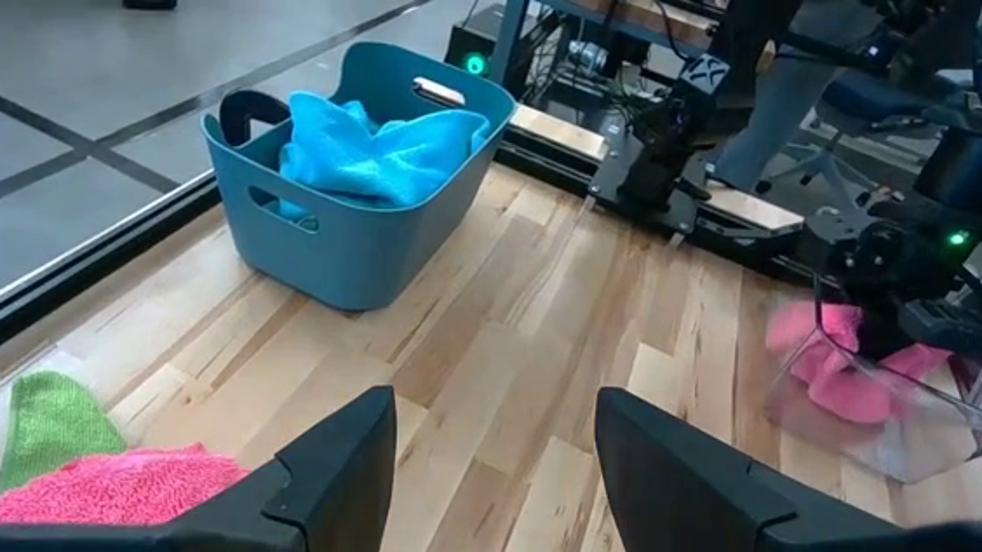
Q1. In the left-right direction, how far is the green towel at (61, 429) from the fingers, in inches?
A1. 9.5in left, approximately.

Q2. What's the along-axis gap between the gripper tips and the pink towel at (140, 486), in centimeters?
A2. Looks like 12.9cm.

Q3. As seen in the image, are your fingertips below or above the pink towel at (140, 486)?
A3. The fingertips appear above the pink towel at (140, 486) in the image.

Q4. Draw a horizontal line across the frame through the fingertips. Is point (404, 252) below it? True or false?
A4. False.

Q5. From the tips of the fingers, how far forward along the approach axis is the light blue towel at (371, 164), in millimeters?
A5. Estimated 402mm.

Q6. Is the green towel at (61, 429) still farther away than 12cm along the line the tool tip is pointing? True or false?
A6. True.

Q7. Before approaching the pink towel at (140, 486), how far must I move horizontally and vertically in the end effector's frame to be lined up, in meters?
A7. Shift 0.160m left and 0.113m down.

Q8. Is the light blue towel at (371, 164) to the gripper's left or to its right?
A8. Left, no doubt.

